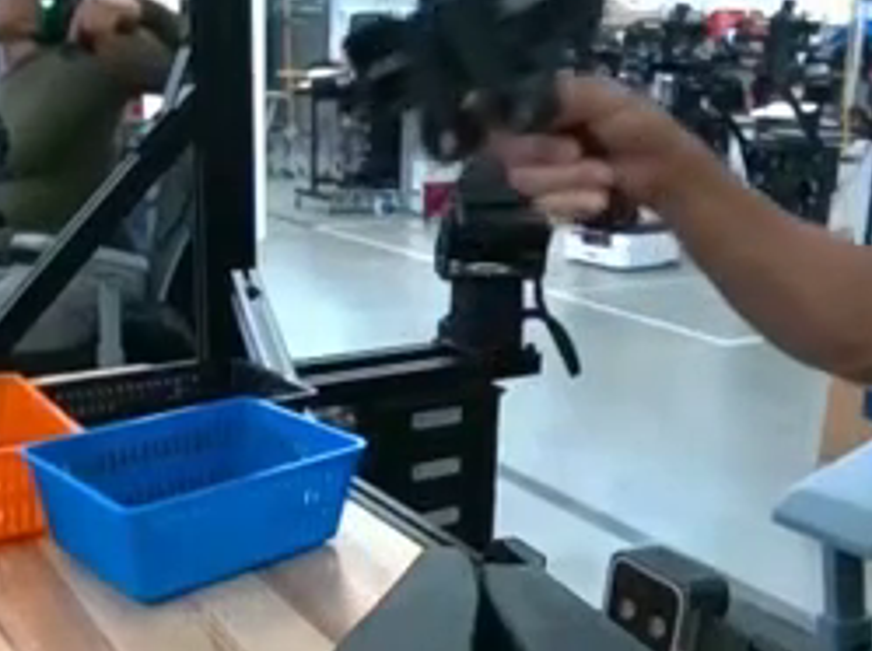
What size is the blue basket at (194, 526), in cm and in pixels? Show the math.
Physical size ~ 16.3 cm
Opposite edges: (55, 533), (357, 457)
Apparent size = sqrt((357 - 55)**2 + (533 - 457)**2) = 311 px
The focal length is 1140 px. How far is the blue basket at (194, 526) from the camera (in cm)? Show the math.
Depth = focal length * physical size / apparent size = 1140 * 16.3 / 311 = 59.7 cm
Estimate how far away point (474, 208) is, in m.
0.910
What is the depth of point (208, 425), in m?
0.665
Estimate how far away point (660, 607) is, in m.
0.482
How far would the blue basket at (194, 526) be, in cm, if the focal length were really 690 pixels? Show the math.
Depth = focal length * physical size / apparent size = 690 * 16.3 / 311 = 36.2 cm
